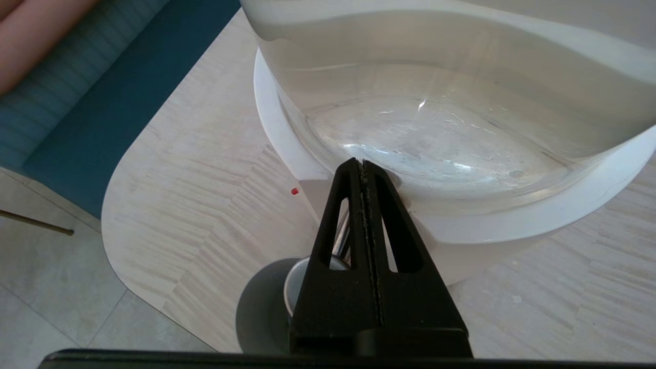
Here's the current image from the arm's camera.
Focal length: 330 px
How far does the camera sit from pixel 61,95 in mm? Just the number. 894
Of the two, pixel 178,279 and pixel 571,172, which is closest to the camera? pixel 571,172
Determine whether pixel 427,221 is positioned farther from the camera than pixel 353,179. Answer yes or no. Yes
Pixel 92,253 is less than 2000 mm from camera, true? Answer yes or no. Yes
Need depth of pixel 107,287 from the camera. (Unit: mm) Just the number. 1301
